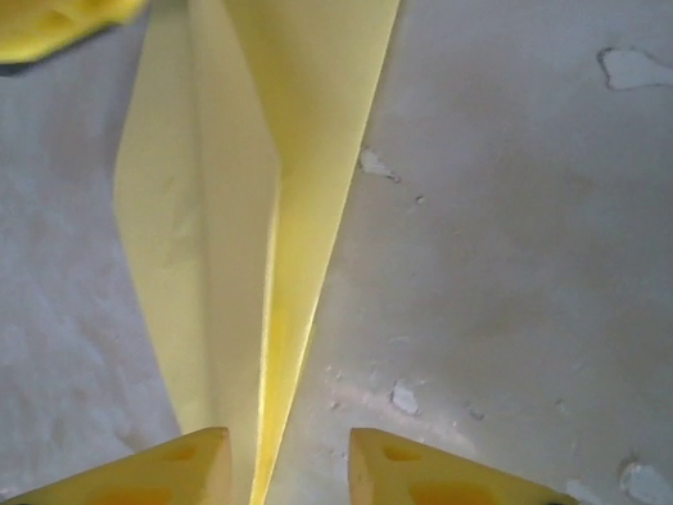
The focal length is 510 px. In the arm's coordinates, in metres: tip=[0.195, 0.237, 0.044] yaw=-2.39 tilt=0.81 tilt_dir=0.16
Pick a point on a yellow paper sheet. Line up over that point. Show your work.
Yellow paper sheet: at (292, 25)
Going straight down, the gripper lands at: (387, 407)
Gap right in the picture ~ -0.027 m
Gap up in the picture ~ 0.096 m
Picture right, in the arm's axes = (cos(yaw), sin(yaw)) = (cos(-2.39), sin(-2.39)) = (-0.731, -0.683)
Picture up, in the arm's axes = (-sin(yaw), cos(yaw)) = (0.683, -0.731)
Move = gap right * picture right + gap up * picture up = -0.027 * (-0.731, -0.683) + 0.096 * (0.683, -0.731) = (0.085, -0.052) m
Goal = tip + move = (0.195, 0.237) + (0.085, -0.052) = (0.280, 0.185) m
Length of the move = sqrt(0.085**2 + (-0.052)**2) = 0.100 m
Lined up before moving (within 0.02 m)? 0.100 >= 0.02, so no
